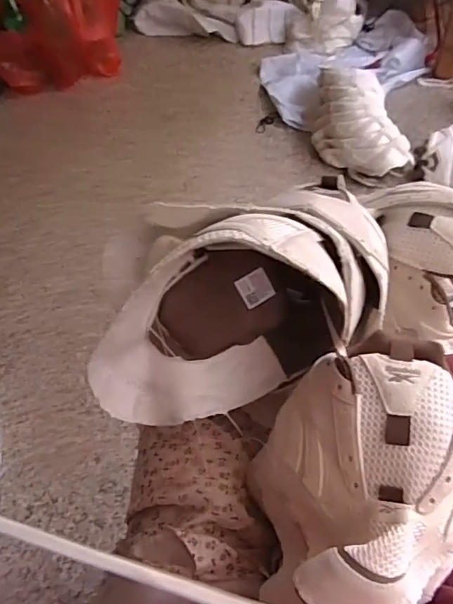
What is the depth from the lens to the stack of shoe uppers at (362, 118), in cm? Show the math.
Edge pixels: (362, 68), (362, 183)
Physical size across the view ~ 28.8 cm
Size in the image = 183 - 68 = 115 px
Focal length ~ 500 px
Depth = focal length * physical size / size in the image = 500 * 28.8 / 115 = 125.2 cm
